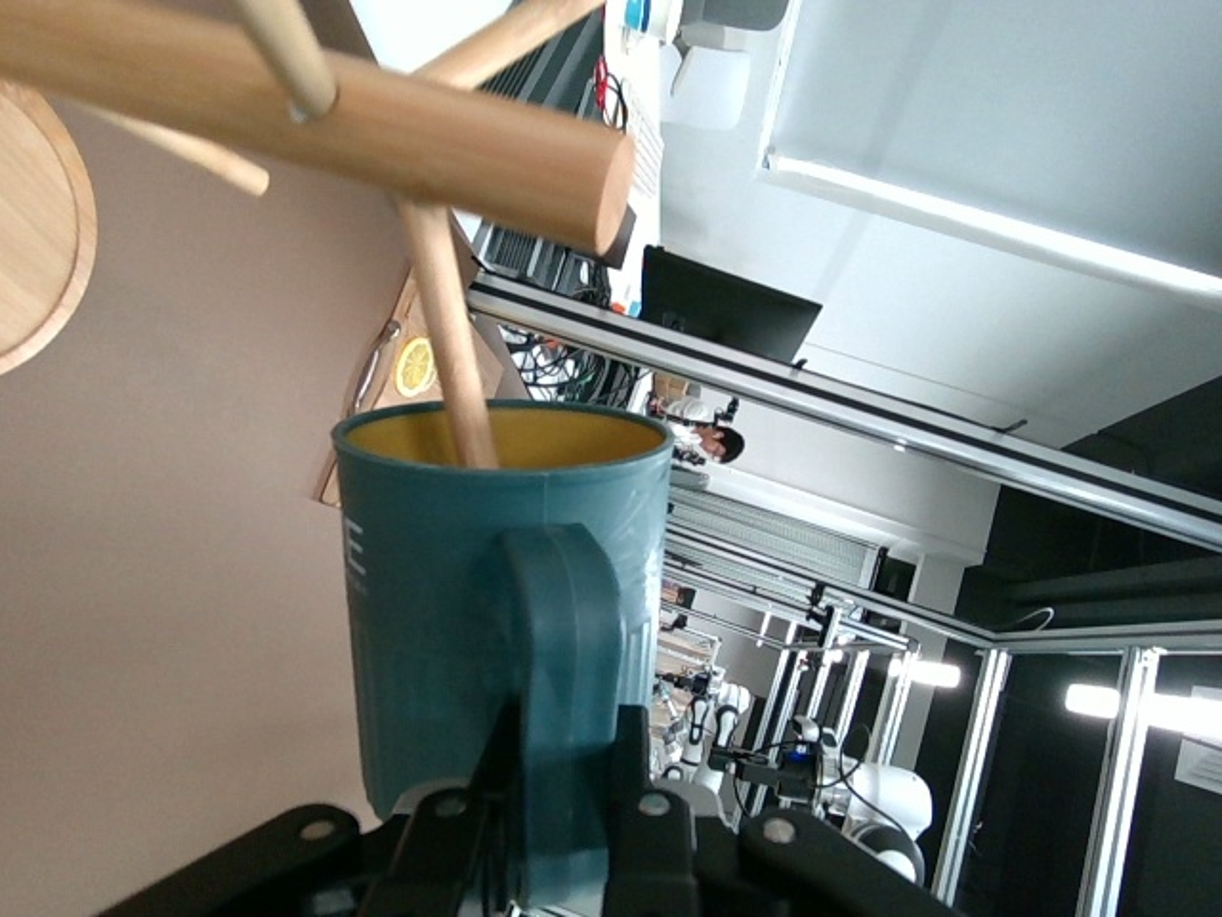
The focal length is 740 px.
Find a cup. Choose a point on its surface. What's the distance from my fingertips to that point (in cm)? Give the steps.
Where the fingertips would meet: at (570, 746), depth ≈ 16.4 cm
Cup: at (506, 583), depth ≈ 13.7 cm
Ahead = object depth - fingertip depth = 13.7 - 16.4 = -2.7 cm
Right of the fingertips ≈ -1.0 cm
Down from the fingertips ≈ -4.1 cm
Distance = sqrt(ahead^2 + right^2 + down^2) = sqrt((-2.7)^2 + (-1.0)^2 + (-4.1)^2) = 5.0 cm
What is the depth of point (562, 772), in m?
0.129
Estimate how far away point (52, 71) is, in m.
0.157
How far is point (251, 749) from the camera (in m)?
0.685
